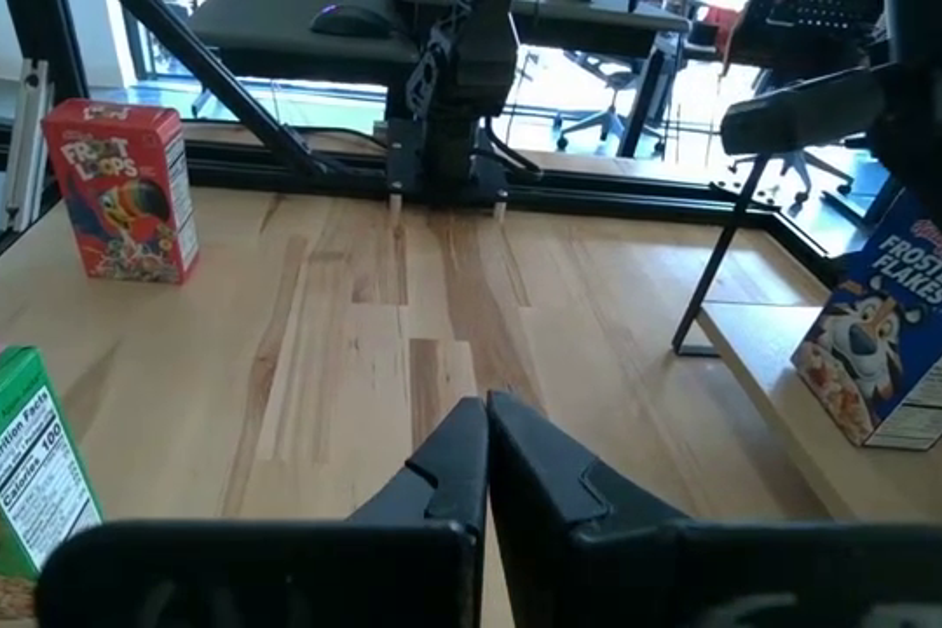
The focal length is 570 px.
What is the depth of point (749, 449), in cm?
35.6
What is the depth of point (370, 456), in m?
0.320
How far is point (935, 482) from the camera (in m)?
0.290
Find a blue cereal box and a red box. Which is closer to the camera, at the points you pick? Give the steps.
Blue cereal box: at (887, 358), depth ≈ 29.3 cm
Red box: at (116, 142), depth ≈ 36.4 cm
Depths: 29.3 < 36.4
Closer to the camera: blue cereal box
